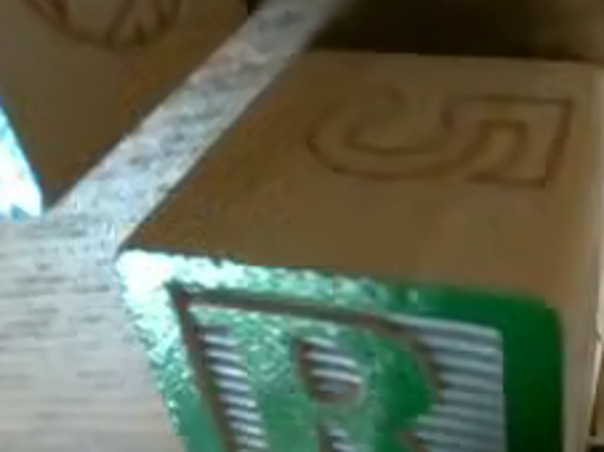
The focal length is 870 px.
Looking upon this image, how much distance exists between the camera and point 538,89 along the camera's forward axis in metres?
0.068

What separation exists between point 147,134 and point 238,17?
21 mm

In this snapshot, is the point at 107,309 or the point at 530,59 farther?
the point at 107,309

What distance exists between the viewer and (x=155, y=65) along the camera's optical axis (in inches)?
2.71

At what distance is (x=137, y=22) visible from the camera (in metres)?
0.067

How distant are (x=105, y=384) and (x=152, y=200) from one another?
1.50 inches

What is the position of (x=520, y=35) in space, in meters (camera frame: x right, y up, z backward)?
(0.019, 0.016, -0.072)

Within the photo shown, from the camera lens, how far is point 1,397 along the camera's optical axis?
5.61 inches

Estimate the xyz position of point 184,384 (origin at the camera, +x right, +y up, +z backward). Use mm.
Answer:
(-8, -11, -64)

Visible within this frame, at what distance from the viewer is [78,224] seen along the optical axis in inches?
4.34

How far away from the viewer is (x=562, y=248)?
0.167ft

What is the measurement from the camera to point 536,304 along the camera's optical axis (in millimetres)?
48

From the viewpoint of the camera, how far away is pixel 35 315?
12.6 centimetres

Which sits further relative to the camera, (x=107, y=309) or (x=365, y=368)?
(x=107, y=309)

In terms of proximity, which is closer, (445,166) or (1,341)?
(445,166)

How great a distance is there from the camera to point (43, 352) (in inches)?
5.13

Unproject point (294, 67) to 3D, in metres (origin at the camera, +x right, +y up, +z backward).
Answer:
(0.000, 0.014, -0.077)

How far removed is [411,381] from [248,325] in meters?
0.011

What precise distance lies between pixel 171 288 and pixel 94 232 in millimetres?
55
